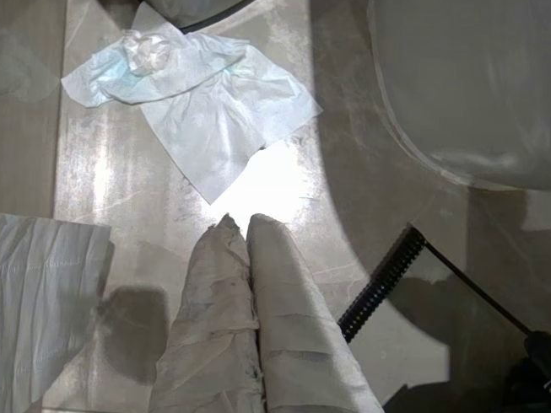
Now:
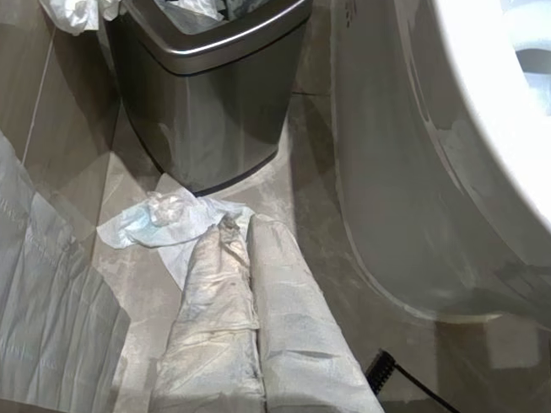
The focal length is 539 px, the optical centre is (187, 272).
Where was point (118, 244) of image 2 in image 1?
[90, 102]
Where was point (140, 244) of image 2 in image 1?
[118, 101]
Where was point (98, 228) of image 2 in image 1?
[63, 80]
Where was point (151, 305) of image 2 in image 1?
[136, 178]
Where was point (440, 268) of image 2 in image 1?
[500, 137]
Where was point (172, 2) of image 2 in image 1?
out of view
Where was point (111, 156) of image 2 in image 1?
out of view
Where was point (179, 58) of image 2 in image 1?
out of view
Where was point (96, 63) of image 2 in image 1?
out of view
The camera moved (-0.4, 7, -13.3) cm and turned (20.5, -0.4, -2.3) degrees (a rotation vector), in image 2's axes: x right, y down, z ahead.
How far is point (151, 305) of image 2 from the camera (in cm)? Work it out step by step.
Same point in image 1: (136, 178)
Lens distortion: small
With the camera's turn undone = (136, 178) rotated by (-20.5, 0.4, 2.3) degrees = (140, 371)
Disparity in y = 371 - 305 = 66 px
Pixels from centre = 371 - 272 = 99 px
Depth = (focal length * move down - pixels from centre * move ahead) / disparity = (539 * 7 - 99 * (-13.3)) / 66 = (3773 - (-1316.7)) / 66 = 5089.7 / 66 = 77.1 cm
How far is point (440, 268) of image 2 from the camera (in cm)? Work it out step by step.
Same point in image 1: (500, 137)
Lens distortion: too large to triangulate
Estimated depth ≈ 63.8 cm
